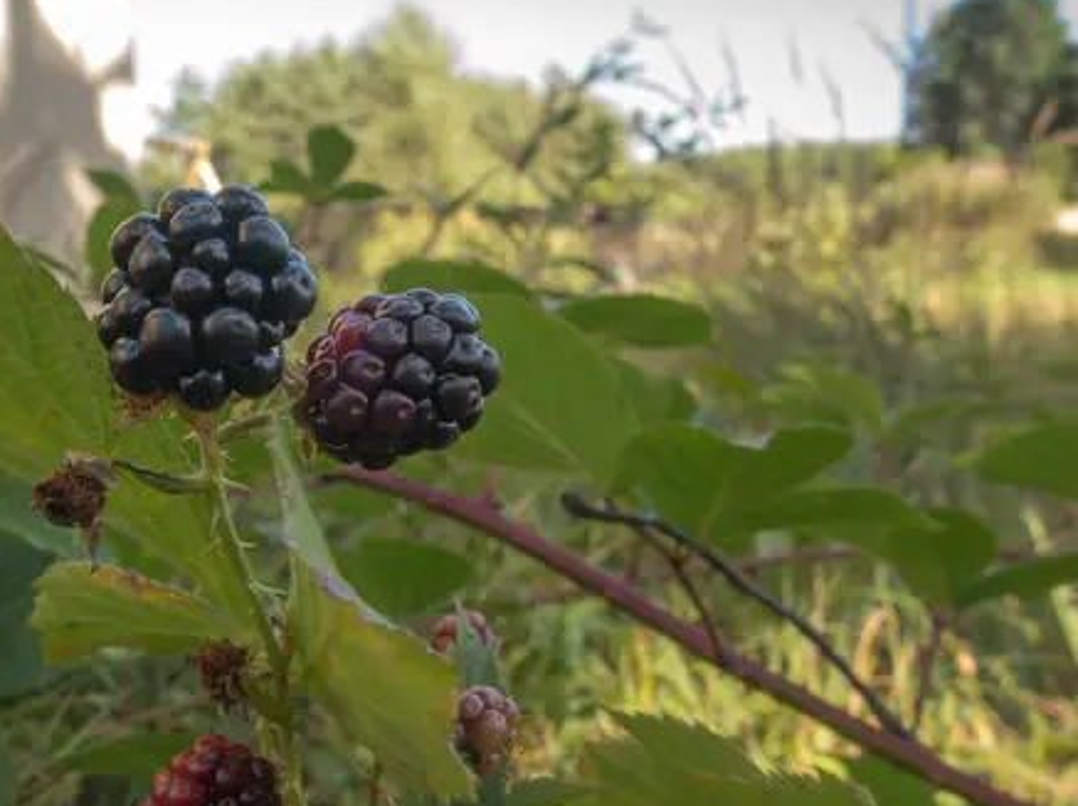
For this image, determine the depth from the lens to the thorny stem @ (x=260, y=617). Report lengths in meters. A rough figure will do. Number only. 0.18
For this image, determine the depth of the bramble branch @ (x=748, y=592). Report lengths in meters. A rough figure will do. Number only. 0.27
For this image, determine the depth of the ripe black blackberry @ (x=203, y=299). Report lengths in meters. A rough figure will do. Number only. 0.18
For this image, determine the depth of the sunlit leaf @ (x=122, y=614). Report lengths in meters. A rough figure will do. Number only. 0.19
